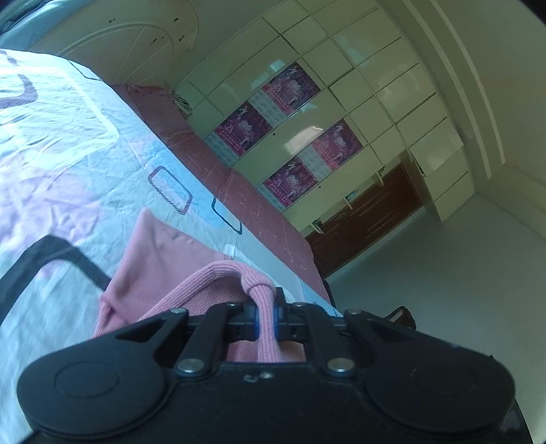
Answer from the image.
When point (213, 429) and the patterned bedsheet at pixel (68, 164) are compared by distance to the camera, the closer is point (213, 429).
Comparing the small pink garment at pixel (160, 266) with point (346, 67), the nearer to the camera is the small pink garment at pixel (160, 266).
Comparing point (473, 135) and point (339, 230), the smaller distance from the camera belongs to point (473, 135).
